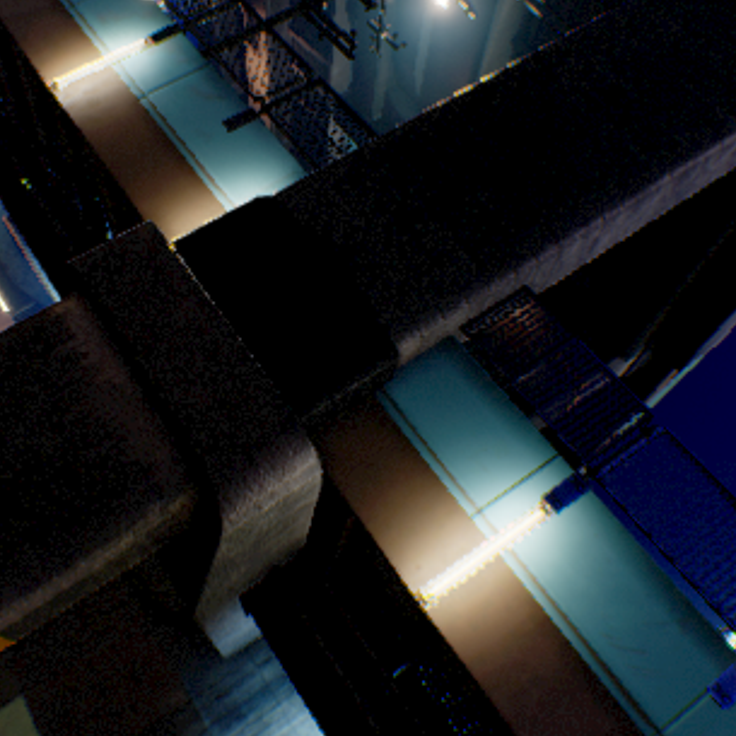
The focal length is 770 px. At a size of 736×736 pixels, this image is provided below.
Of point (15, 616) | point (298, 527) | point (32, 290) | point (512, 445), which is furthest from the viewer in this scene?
point (32, 290)

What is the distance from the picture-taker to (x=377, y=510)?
9682mm

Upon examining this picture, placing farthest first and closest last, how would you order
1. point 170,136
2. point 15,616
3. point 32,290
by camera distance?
point 32,290
point 170,136
point 15,616

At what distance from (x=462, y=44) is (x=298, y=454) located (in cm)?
2205

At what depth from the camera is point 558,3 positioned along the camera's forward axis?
24.8m

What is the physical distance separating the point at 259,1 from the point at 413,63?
34.0 ft

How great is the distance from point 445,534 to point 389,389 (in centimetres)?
195

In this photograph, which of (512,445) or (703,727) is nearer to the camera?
(703,727)

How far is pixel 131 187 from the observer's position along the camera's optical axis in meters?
11.5

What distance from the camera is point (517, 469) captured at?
1003 centimetres

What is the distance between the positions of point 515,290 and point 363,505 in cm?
368

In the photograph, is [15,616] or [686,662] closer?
[15,616]

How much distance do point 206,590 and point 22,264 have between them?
55.1ft

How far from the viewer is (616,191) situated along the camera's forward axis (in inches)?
444

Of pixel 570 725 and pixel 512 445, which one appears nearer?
pixel 570 725

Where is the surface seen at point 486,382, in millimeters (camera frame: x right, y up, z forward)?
(1482, -151, 10518)

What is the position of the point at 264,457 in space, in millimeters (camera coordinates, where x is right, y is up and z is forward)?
(-1249, -1017, 9009)

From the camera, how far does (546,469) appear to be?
10.1m

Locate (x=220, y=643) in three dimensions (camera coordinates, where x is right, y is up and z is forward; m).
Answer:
(-2.89, -5.22, 14.95)

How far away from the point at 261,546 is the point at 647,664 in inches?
189

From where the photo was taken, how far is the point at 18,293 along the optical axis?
2657 cm

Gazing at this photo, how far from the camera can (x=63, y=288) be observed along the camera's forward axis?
10.5m

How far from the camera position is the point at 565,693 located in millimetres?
9018
